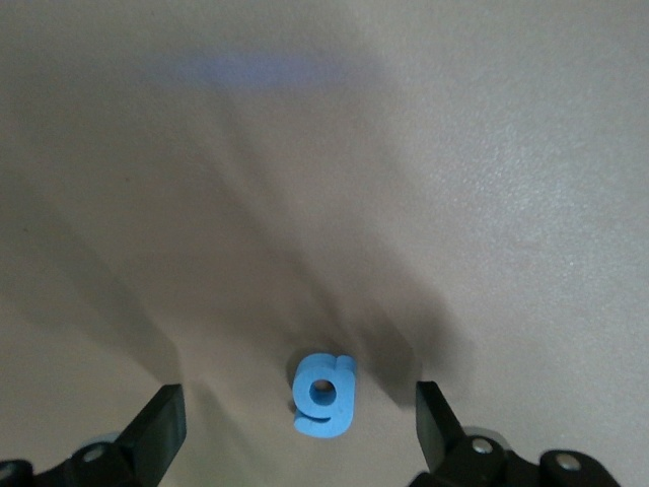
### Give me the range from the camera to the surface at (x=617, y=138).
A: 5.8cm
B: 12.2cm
B

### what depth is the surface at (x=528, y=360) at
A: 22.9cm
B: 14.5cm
B

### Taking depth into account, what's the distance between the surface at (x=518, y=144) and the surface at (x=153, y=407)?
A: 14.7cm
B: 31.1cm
A

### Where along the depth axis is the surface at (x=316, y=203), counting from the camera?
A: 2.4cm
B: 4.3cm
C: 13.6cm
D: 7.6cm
C

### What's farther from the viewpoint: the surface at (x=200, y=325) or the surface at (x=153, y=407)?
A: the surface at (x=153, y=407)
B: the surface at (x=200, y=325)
B

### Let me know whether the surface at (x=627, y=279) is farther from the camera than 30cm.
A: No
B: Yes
A

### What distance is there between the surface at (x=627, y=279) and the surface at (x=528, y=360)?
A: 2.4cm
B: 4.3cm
B

